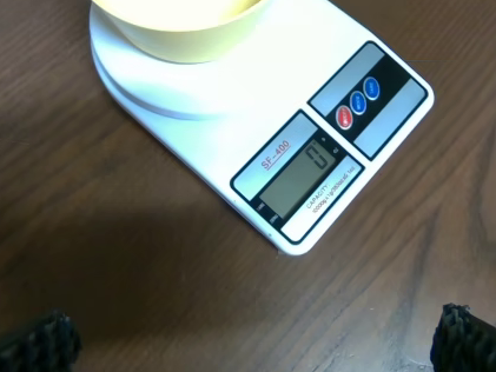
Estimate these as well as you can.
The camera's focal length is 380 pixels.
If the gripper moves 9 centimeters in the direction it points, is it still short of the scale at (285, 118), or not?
Yep.
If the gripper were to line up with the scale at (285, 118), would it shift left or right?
Right.
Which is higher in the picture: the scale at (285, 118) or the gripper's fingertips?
The scale at (285, 118).
